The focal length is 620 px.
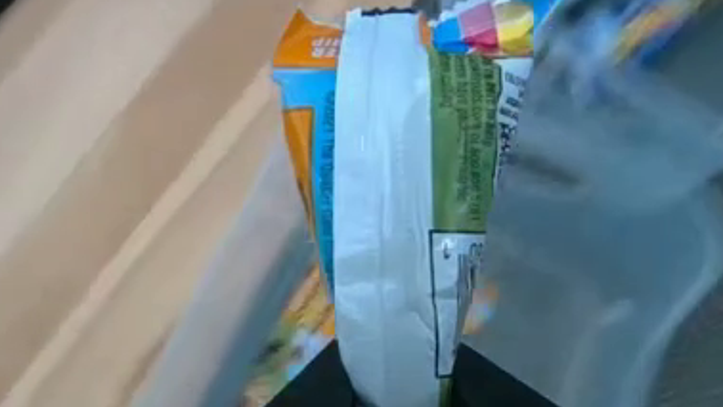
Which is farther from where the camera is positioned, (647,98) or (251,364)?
(647,98)

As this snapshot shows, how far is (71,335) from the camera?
0.869ft

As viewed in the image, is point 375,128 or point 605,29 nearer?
point 375,128

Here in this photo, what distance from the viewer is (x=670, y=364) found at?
0.259 meters

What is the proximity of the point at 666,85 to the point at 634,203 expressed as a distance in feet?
0.208

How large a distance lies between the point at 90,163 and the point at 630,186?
10.06 inches

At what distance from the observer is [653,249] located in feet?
0.910

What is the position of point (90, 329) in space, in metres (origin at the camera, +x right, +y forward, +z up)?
(-0.122, 0.266, -0.057)

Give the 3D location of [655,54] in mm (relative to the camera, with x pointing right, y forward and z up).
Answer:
(138, 311, 70)

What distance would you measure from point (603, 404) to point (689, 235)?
8.5 cm

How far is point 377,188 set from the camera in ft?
0.288

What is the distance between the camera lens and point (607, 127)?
299mm

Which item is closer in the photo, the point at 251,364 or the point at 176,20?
the point at 251,364

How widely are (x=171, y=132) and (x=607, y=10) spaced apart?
0.221 metres

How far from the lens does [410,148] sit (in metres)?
0.090

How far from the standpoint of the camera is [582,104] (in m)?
0.300

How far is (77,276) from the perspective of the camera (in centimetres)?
27.6

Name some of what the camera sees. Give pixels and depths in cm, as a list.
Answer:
- orange-and-green foil-wrapped granola bar [391, 193]: 8.8 cm
